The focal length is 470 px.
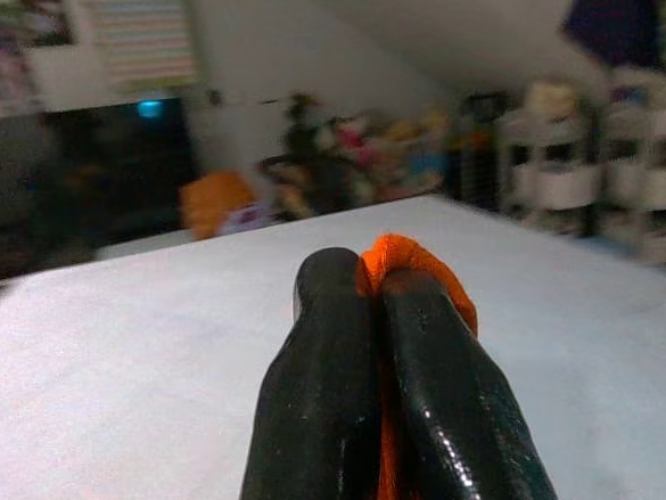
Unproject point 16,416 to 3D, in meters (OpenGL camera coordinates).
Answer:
(-0.256, -0.135, -0.377)

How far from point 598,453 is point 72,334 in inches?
20.24

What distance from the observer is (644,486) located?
9.46 inches

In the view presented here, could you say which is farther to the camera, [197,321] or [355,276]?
[197,321]

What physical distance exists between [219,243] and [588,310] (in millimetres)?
642

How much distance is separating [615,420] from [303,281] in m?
0.295

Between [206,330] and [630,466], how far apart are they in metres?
0.377

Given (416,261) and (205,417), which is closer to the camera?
(416,261)

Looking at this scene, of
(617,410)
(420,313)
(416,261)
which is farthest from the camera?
(617,410)

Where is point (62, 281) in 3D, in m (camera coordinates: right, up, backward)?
(-0.459, -0.054, -0.788)

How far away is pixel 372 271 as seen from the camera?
8.9 cm

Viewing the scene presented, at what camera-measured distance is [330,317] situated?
0.069 m

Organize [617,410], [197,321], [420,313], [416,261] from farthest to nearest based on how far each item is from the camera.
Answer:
[197,321] > [617,410] > [416,261] > [420,313]

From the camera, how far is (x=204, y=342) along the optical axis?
0.462 meters

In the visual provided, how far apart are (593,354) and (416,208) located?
0.590 meters

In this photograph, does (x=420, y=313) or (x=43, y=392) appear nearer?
(x=420, y=313)

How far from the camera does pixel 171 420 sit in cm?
34.6

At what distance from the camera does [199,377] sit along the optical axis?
0.399 m

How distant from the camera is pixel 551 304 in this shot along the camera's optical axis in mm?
449

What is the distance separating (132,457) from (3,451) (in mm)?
104

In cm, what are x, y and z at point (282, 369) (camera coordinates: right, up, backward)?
(-0.7, -1.7, -6.5)

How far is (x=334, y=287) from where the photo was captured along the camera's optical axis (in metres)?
0.076

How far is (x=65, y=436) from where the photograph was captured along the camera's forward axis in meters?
0.342
